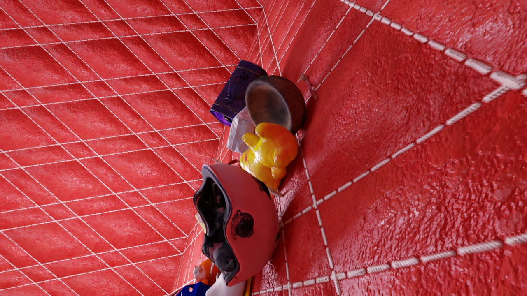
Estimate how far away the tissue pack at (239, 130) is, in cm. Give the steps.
Edge pixels: (246, 106), (232, 151)
Actual size across the line of sight ≈ 14.3 cm
Size in pixels = √((246 − 232)² + (151 − 106)²) = 47 px
Focal length ≈ 380 px
Depth = focal length × actual size / size in pixels = 380 × 14.3 / 47 = 115.6 cm
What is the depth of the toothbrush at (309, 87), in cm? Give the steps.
Edge pixels: (301, 73), (318, 98)
Actual size across the line of sight ≈ 7.4 cm
Size in pixels = √((318 − 301)² + (98 − 73)²) = 30 px
Depth = focal length × actual size / size in pixels = 380 × 7.4 / 30 = 93.7 cm
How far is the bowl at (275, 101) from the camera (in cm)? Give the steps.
Edge pixels: (246, 104), (305, 104)
Actual size across the line of sight ≈ 14.2 cm
Size in pixels = 305 − 246 = 59 px
Depth = focal length × actual size / size in pixels = 380 × 14.2 / 59 = 91.5 cm
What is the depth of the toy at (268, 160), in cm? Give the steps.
Edge pixels: (282, 126), (254, 176)
Actual size across the line of sight ≈ 13.5 cm
Size in pixels = √((282 − 254)² + (176 − 126)²) = 57 px
Depth = focal length × actual size / size in pixels = 380 × 13.5 / 57 = 90.0 cm
